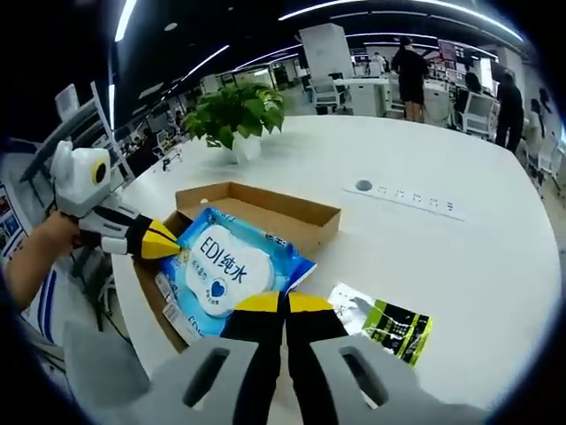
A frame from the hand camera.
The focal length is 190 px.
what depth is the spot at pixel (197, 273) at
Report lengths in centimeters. The camera is 16.1cm from the spot at pixel (197, 273).
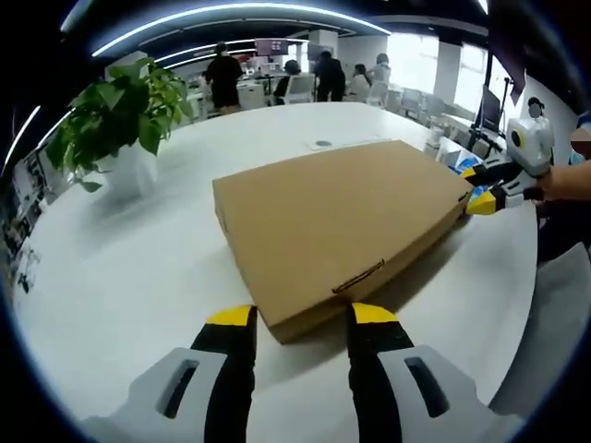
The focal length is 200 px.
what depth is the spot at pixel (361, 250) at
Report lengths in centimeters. The camera is 12.0cm from the spot at pixel (361, 250).
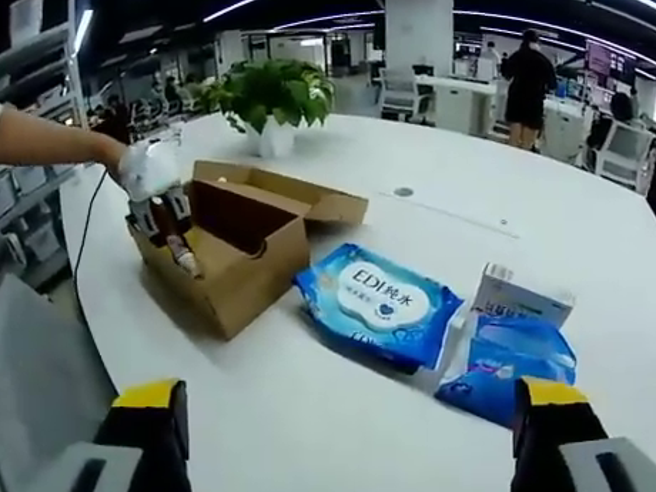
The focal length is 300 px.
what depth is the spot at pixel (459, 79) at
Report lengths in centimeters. The camera is 419.7cm from the spot at pixel (459, 79).
